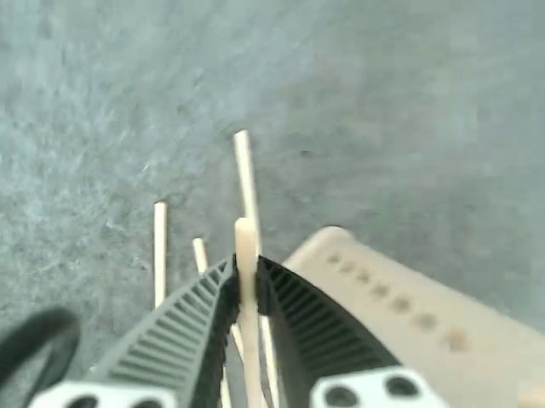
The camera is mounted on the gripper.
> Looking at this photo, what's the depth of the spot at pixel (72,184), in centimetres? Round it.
20 cm
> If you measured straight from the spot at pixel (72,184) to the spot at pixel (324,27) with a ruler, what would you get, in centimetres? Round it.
17 cm
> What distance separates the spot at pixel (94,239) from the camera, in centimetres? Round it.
21 cm
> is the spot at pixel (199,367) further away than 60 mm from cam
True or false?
True
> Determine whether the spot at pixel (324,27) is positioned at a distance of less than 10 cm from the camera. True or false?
False
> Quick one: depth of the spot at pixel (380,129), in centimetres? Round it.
26 cm
